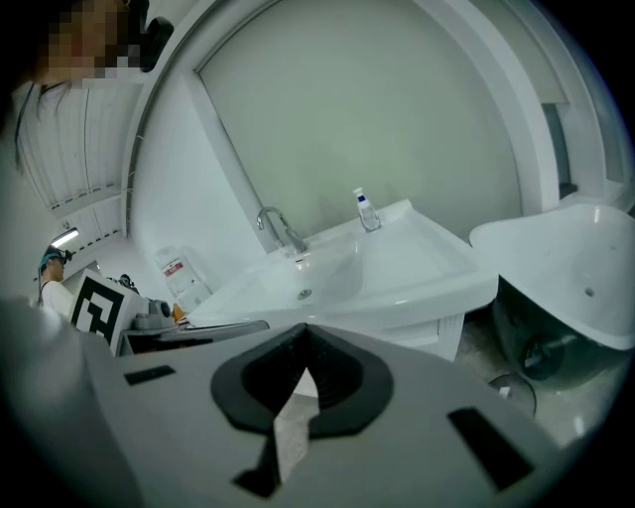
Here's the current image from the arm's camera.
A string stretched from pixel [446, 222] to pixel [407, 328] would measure 68.6 cm.
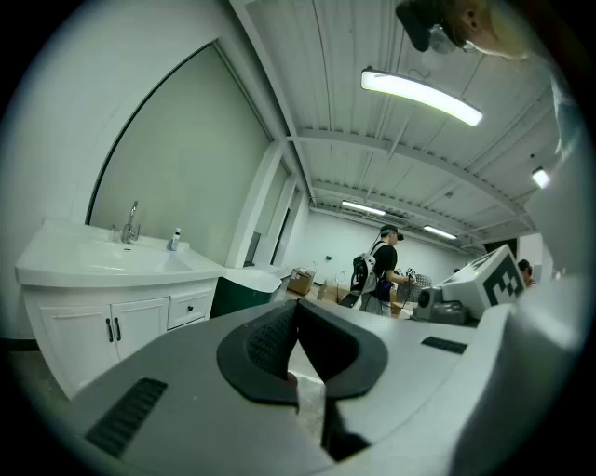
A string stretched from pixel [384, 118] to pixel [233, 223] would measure 230.4 cm.
